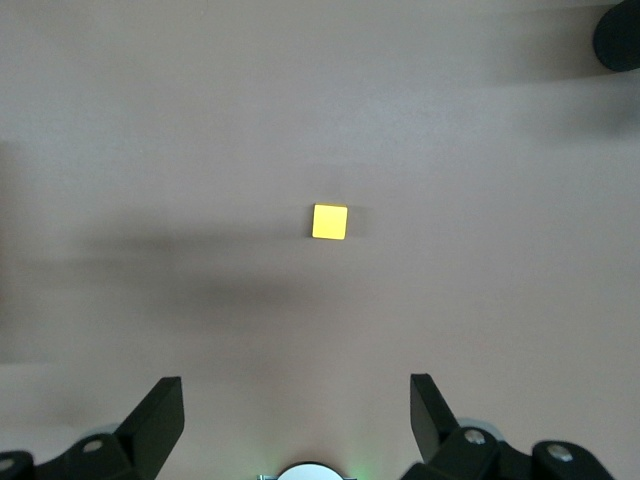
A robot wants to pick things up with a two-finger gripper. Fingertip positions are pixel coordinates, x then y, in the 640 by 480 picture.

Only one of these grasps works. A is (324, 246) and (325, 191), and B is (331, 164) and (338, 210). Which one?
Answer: A

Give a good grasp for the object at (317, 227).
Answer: [[308, 219], [351, 220]]

